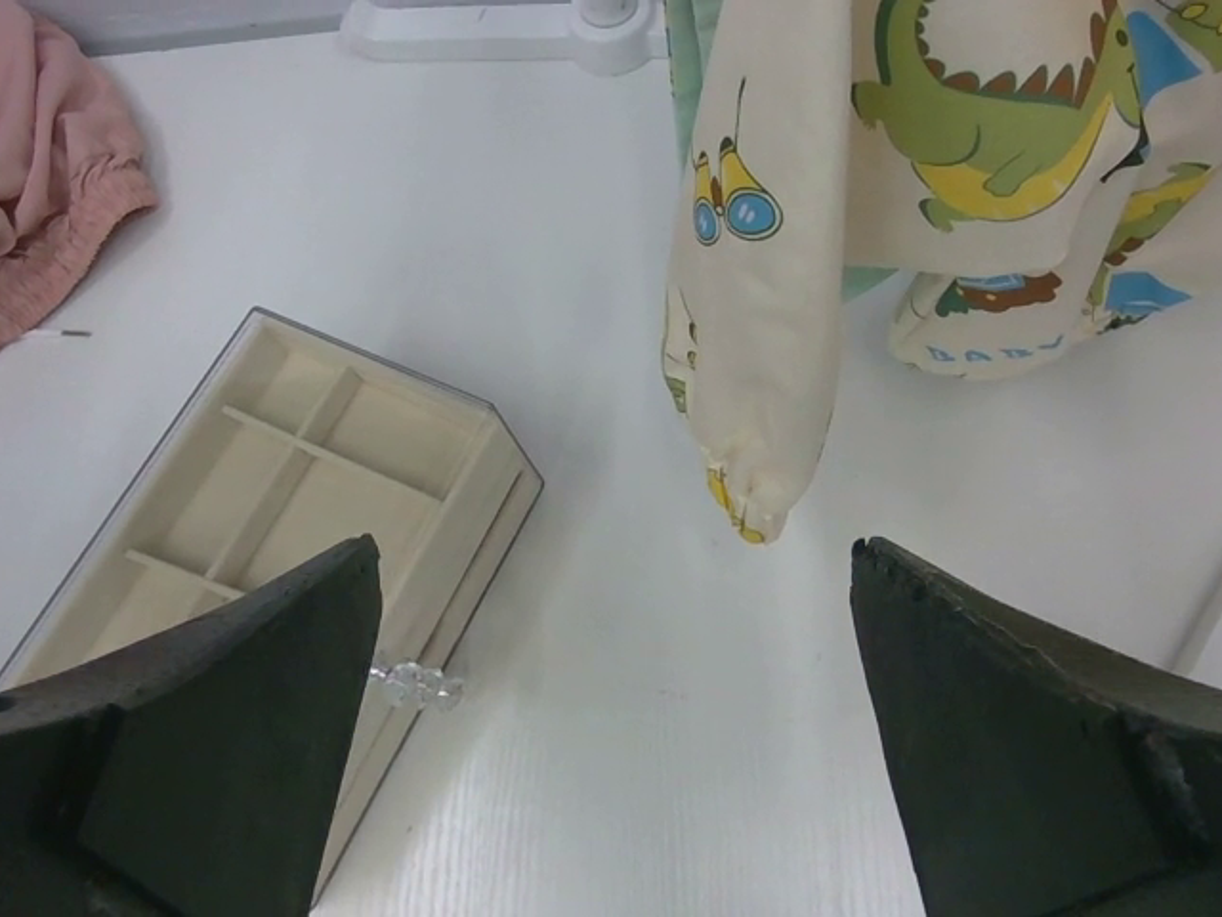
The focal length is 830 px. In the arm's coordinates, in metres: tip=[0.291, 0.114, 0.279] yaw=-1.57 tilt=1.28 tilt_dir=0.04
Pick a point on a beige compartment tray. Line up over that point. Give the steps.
Beige compartment tray: at (323, 447)
Spot straight below the gripper: (700, 708)
Error right in the image ≈ -0.162 m
Error up in the image ≈ 0.108 m
Image right, in the arm's axes = (cos(yaw), sin(yaw)) = (cos(-1.57), sin(-1.57)) = (0.001, -1.000)
Image up, in the arm's axes = (-sin(yaw), cos(yaw)) = (1.000, 0.001)
Move = error right * image right + error up * image up = -0.162 * (0.001, -1.000) + 0.108 * (1.000, 0.001) = (0.108, 0.162) m
Goal = tip + move = (0.291, 0.114) + (0.108, 0.162) = (0.399, 0.276) m
Distance to move = sqrt(0.108^2 + 0.162^2) = 0.195 m
Lined up already (within 0.02 m)? 0.195 >= 0.02, so no
